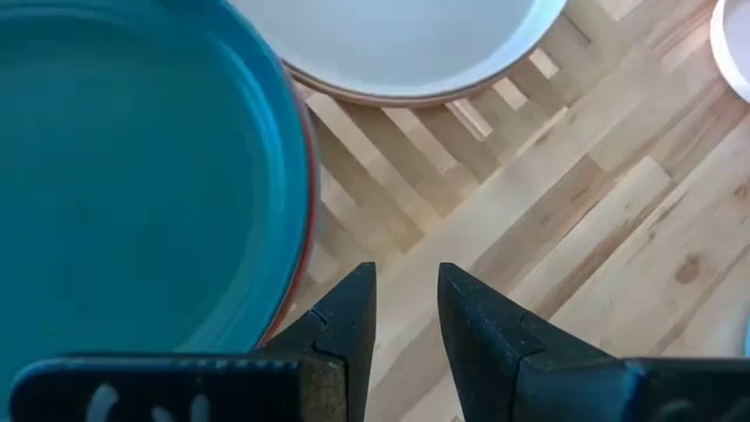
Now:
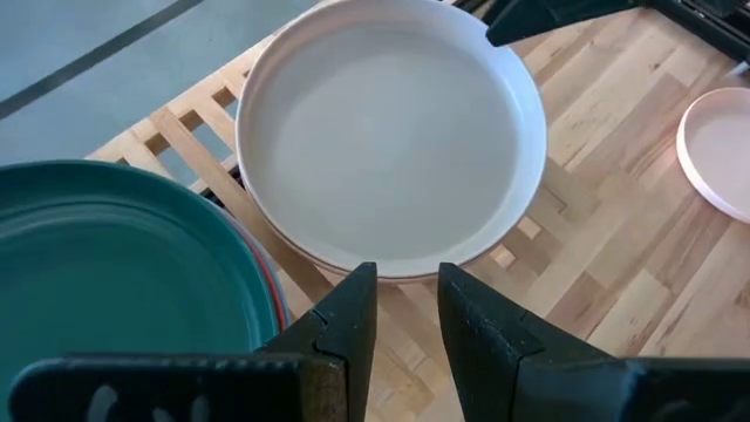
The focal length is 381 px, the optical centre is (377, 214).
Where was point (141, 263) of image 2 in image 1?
[84, 56]
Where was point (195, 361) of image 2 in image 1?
on the gripper
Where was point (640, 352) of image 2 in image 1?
[630, 236]
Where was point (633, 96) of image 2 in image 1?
out of view
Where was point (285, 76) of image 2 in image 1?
out of view
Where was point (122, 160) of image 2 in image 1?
out of view
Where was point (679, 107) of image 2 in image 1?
out of view
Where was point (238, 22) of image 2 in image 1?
out of view
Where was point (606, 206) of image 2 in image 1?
[621, 87]
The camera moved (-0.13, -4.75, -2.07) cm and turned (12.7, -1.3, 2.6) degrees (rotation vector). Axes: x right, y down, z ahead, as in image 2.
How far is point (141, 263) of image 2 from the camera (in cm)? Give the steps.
Match in image 1: (84, 56)
Lens distortion: small
Without the rotation = (84, 56) rotated by (-12.7, 1.3, -2.6) degrees = (110, 162)
Shift in y = 162 − 263 = -101 px
Pixels from centre = 162 − 214 = -52 px
Depth = (focal length × move down − pixels from centre × move ahead) / shift = (381 × (-4.75) − (-52) × (-2.07)) / (-101) = (-1809.75 − 107.64) / (-101) = -1917.39 / (-101) = 19.0 cm
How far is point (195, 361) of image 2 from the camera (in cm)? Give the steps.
Match in image 1: it moves with the camera, so can't triangulate
Depth by eye ≈ 3.5 cm
